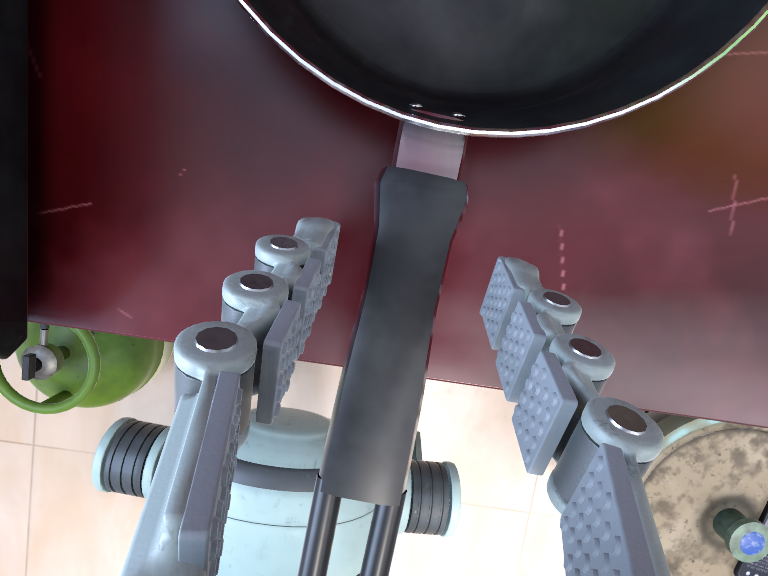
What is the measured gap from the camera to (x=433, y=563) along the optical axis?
1.21 m

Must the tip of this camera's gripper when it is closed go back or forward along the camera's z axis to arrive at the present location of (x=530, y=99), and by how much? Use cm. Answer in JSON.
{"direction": "forward", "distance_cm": 5.8}

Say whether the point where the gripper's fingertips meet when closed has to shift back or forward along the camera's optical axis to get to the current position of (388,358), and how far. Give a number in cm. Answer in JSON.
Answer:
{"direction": "forward", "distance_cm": 2.1}

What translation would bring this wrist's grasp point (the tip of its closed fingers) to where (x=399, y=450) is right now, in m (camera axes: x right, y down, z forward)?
(-0.003, 0.055, 0.022)

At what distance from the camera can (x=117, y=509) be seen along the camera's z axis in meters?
1.18

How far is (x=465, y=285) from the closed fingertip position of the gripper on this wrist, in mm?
83

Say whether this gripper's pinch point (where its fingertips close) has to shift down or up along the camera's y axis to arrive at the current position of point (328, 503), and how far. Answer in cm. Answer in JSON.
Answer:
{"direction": "down", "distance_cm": 7.4}

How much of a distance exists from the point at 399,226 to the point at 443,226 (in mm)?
15

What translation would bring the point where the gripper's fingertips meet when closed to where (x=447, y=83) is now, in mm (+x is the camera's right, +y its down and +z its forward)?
(19, -90, 62)

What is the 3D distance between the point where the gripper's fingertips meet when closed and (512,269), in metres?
0.03

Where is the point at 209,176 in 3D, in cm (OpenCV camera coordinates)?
(-7.8, -5.0, 21.9)

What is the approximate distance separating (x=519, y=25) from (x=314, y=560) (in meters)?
0.23

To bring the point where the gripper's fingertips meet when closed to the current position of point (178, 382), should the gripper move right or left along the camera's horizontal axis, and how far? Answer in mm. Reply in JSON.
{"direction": "left", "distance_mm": 47}

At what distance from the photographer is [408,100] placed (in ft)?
0.62

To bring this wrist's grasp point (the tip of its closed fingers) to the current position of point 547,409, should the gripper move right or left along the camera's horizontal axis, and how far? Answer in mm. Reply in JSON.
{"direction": "right", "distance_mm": 26}

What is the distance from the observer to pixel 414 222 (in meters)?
0.17

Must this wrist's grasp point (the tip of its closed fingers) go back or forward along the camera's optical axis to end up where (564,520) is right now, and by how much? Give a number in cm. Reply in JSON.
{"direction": "back", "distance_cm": 5.5}

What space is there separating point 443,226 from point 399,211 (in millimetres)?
16

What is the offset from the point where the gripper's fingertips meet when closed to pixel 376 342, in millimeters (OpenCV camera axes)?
(-11, 17, 21)

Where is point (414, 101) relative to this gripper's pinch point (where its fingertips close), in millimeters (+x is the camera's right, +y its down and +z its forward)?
(3, -75, 43)
